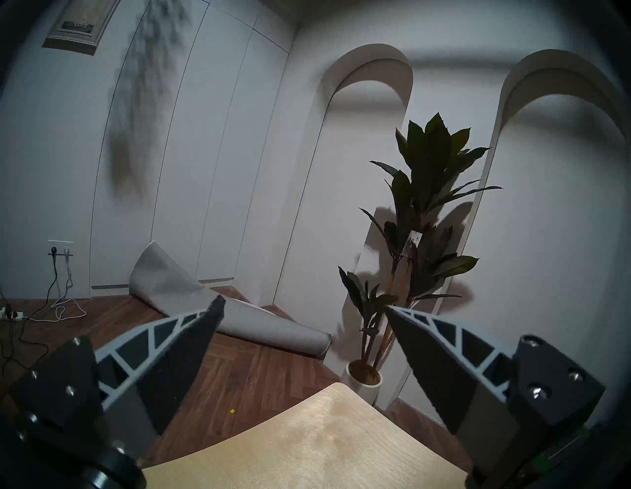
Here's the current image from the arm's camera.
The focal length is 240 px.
**Which of the point at [82, 312] or the point at [463, 113] is the shorter distance from the camera?**
The point at [463, 113]

**Estimate the true distance between the point at [397, 390] and the point at [240, 160].**
~2.03 m

**Which one is closer to the lens, the point at [260, 13] or the point at [438, 86], in this image?**
The point at [438, 86]

**The point at [82, 312] from the point at [352, 313], distance?**
~1.73 m

**How much is the distance from the point at [260, 13] to the point at [463, 113]?**
~1.74 m

**So how far away from us is the point at [397, 390] in this picture?**
~1.31 m

**Check whether the distance from the camera to the point at [240, 160] exceeds 4.3 m.**
No

